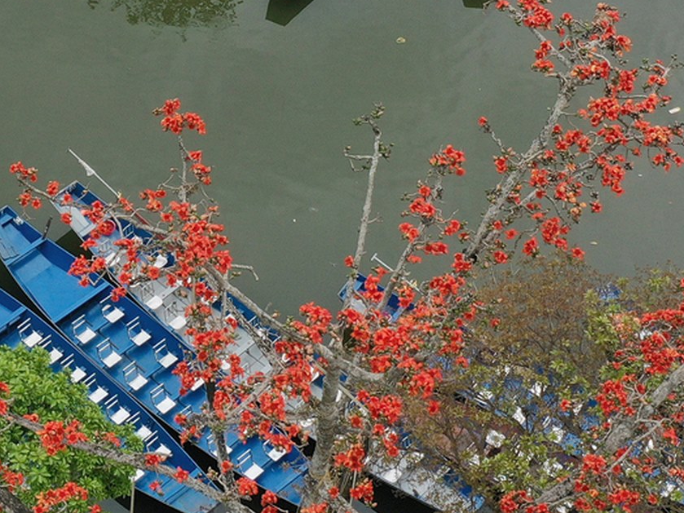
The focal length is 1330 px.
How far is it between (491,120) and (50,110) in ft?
31.3

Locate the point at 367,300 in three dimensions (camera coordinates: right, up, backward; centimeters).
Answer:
(30, -54, -1638)

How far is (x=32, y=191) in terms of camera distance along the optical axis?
17.2 meters

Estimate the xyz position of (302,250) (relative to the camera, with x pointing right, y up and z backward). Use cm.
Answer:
(-79, 12, -2659)

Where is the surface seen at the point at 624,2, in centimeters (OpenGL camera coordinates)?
(654, 592, -3155)

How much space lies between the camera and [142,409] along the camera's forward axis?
2324 cm

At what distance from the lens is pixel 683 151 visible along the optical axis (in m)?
28.9

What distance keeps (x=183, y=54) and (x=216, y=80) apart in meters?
1.09

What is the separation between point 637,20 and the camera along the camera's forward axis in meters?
31.3

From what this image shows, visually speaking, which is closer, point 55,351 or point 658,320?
point 658,320

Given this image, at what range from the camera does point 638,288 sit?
75.6ft

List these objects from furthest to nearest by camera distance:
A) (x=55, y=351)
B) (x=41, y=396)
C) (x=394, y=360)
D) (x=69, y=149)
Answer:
(x=69, y=149) > (x=55, y=351) > (x=41, y=396) > (x=394, y=360)

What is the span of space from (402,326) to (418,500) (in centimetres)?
794

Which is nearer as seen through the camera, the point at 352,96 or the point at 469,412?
the point at 469,412

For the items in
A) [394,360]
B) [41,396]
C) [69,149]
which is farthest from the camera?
[69,149]

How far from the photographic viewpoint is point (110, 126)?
28.3m

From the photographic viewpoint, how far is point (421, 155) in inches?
1120

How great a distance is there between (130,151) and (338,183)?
449 cm

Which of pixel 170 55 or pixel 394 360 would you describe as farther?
pixel 170 55

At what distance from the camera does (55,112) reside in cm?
2833

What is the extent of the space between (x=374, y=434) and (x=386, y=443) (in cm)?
28

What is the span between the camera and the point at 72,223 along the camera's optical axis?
24.4 meters

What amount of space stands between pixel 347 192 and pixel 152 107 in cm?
483
